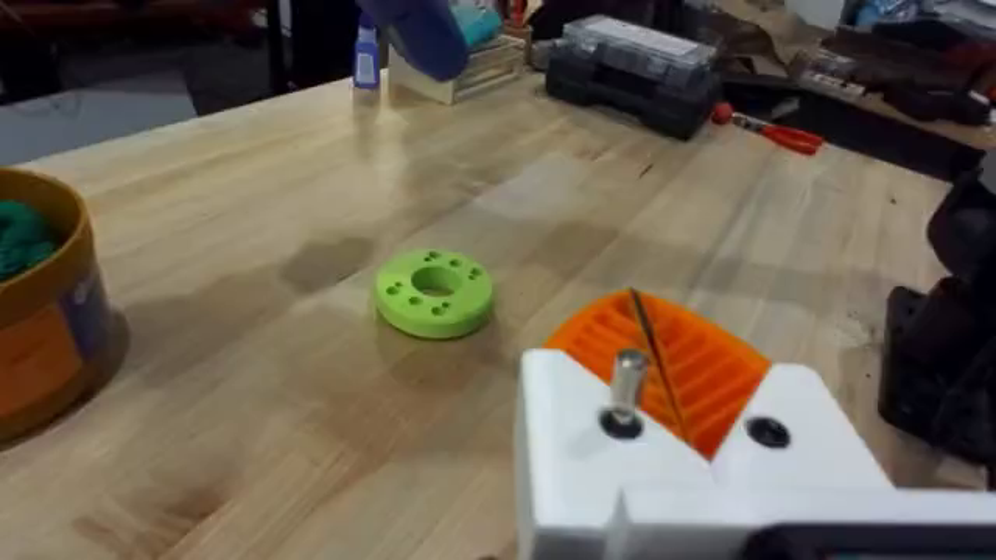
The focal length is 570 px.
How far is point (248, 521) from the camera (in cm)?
28.3
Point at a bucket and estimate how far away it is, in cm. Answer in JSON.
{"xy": [53, 301], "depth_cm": 27.5}
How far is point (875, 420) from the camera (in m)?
0.407
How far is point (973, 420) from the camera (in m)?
0.388
